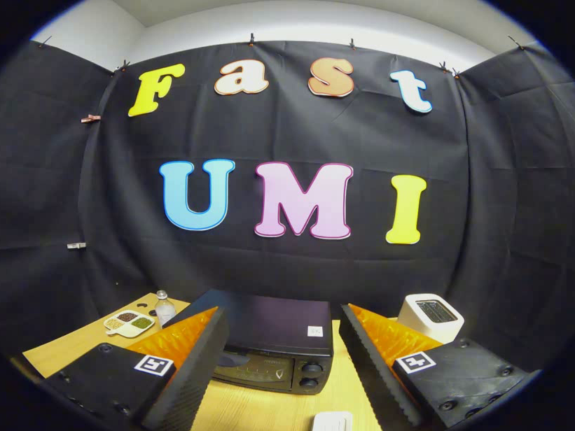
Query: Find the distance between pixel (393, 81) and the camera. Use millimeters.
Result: Depth: 790 mm.
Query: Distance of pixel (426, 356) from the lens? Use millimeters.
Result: 63 mm or so.
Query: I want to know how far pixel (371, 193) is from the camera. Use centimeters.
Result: 81 cm or so.
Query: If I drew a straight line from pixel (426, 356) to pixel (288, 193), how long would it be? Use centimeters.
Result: About 78 cm apart.
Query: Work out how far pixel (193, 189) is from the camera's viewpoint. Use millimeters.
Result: It's roughly 827 mm from the lens.
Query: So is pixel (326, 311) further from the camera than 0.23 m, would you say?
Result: Yep.
